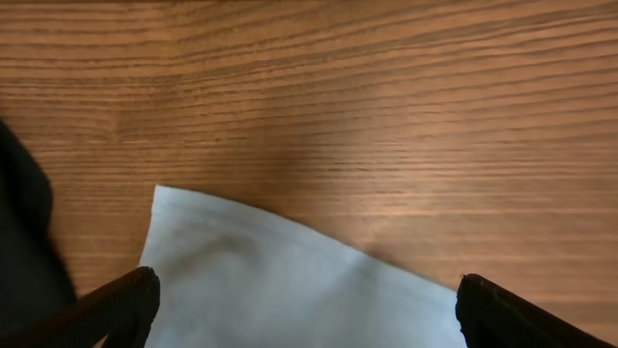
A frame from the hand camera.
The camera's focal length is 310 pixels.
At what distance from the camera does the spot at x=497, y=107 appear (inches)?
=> Estimated at 6.5 in.
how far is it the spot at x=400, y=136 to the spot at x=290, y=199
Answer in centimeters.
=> Around 6.7 cm.
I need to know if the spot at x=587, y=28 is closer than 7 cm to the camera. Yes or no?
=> no
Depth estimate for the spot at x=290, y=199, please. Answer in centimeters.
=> Estimated at 16.6 cm.
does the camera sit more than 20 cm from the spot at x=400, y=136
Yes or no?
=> no
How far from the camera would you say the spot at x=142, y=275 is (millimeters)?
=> The camera is 87 mm from the spot at x=142, y=275.
